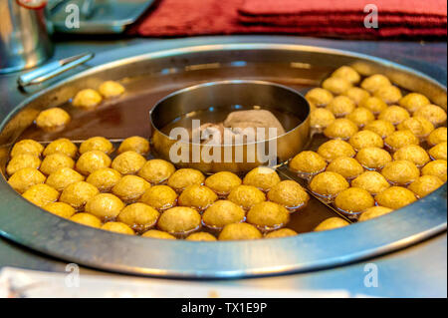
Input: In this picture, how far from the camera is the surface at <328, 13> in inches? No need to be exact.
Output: approx. 38 inches
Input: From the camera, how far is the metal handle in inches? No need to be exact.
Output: approx. 35 inches
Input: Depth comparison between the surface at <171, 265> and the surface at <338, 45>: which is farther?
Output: the surface at <338, 45>
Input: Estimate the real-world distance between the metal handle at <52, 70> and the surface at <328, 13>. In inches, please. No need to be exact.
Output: approx. 14 inches
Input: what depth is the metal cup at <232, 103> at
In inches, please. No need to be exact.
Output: approx. 35 inches
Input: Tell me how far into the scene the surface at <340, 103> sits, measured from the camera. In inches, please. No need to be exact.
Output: approx. 34 inches
